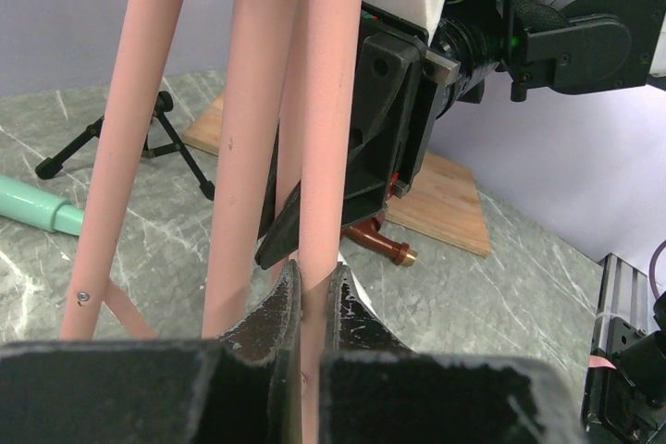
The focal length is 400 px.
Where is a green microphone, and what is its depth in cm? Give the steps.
Location: (4, 199)
Edge pixels: (6, 217), (19, 180)
Apparent size = √((19 - 6)² + (217 - 180)²) = 39 px
True size ≈ 3.3 cm
Distance = focal length · true size / apparent size = 400 · 3.3 / 39 = 33.8 cm
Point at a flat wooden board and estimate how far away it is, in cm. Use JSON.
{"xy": [438, 199], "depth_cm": 60.7}
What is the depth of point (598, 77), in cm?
22.6
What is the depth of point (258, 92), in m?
0.126
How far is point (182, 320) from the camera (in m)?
0.339
